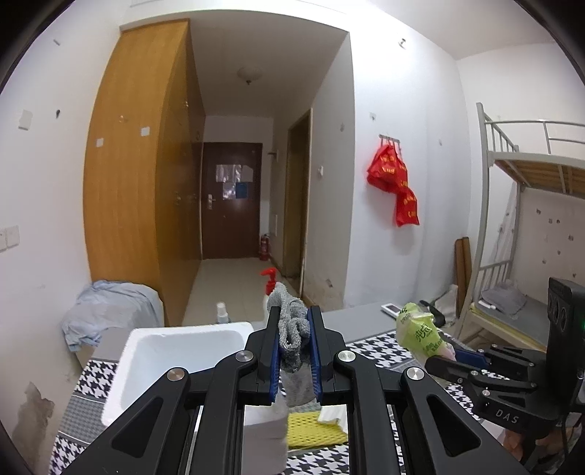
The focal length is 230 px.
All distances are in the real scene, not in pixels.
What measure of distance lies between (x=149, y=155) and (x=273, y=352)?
147.5cm

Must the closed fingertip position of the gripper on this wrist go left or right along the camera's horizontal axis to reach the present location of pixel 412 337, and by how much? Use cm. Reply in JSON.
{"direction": "right", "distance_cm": 10.4}

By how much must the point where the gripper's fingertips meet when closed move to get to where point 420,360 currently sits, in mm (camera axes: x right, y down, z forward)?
(116, 62, 35)

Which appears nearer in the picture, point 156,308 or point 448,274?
point 156,308

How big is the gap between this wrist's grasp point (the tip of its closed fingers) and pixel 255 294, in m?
2.51

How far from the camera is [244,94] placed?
248.6 cm

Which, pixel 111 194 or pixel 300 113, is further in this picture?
pixel 300 113

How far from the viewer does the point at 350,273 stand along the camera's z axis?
5.133ft

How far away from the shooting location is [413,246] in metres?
1.70

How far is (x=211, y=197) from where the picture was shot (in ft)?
11.75

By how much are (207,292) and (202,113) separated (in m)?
2.60

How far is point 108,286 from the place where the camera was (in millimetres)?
1096

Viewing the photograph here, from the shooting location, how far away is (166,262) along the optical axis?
146.1 cm

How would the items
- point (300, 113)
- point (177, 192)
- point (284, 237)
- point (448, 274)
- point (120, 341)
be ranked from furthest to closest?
point (284, 237)
point (300, 113)
point (448, 274)
point (177, 192)
point (120, 341)

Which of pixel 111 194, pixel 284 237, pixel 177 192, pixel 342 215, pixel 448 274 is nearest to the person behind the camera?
pixel 111 194

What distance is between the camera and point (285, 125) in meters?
2.90

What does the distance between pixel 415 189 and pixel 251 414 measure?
1872 millimetres

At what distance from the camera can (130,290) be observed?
3.684ft

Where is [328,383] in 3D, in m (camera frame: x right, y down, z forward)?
(0.012, 0.045, 0.068)

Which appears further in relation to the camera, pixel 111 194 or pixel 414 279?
pixel 414 279

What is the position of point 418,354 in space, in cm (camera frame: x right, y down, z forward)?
(11.2, 9.0, 16.7)

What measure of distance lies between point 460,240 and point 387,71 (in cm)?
179.1

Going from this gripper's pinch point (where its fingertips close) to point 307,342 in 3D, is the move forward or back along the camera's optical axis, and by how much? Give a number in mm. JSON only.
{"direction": "back", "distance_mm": 30}

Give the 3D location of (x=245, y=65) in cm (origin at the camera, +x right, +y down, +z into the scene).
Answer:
(-51.7, -201.3, 173.1)

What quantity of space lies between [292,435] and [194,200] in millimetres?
3210

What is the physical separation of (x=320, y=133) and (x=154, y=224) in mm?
1566

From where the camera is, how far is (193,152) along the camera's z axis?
8.355 feet
